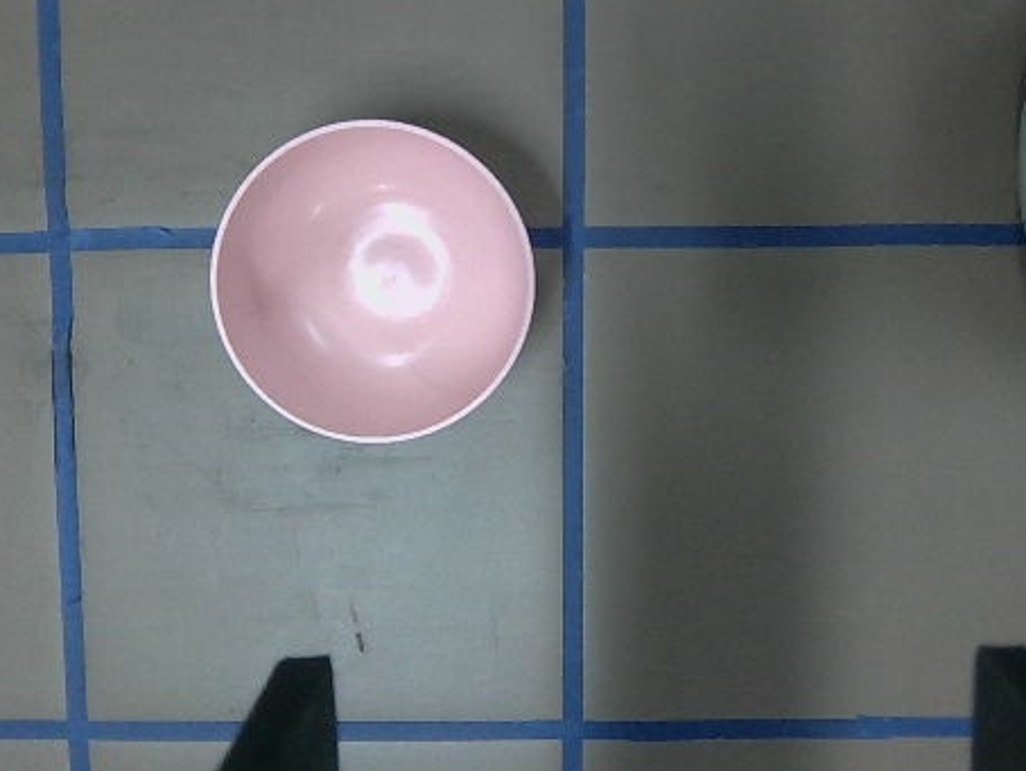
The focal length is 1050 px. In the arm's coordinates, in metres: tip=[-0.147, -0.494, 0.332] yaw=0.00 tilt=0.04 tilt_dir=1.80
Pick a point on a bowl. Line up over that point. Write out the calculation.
Bowl: pixel (369, 252)
Where the gripper would land: (597, 373)
Error right in the image ≈ -0.105 m
Error up in the image ≈ 0.059 m
Image right, in the arm's axes = (cos(yaw), sin(yaw)) = (cos(0.00), sin(0.00)) = (1.000, 0.000)
Image up, in the arm's axes = (-sin(yaw), cos(yaw)) = (0.000, 1.000)
Move = error right × image right + error up × image up = -0.105 × (1.000, 0.000) + 0.059 × (0.000, 1.000) = (-0.105, 0.059) m
Goal = tip + move = (-0.147, -0.494) + (-0.105, 0.059) = (-0.252, -0.435) m
Distance to move = √((-0.105)² + 0.059²) = 0.120 m
Lined up already (within 0.02 m)? 0.120 ≥ 0.02, so no
